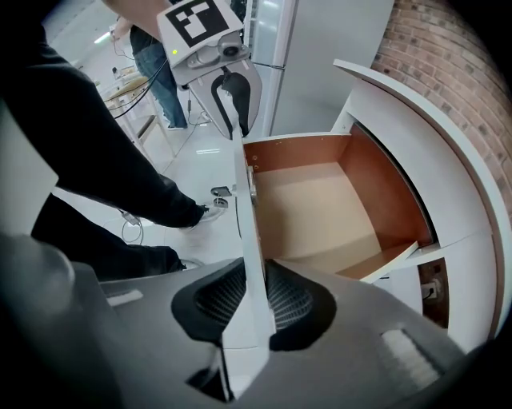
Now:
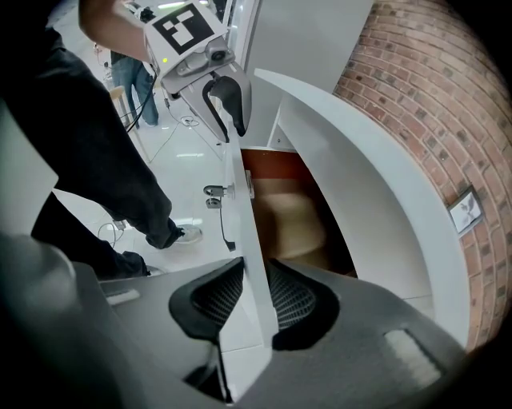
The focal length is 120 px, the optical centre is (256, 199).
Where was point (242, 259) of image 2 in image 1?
on the gripper
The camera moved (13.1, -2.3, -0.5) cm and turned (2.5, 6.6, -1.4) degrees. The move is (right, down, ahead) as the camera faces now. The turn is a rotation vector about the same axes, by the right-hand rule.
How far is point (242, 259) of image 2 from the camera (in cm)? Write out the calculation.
Same point in image 1: it moves with the camera, so can't triangulate
Estimated depth ≈ 10.5 cm
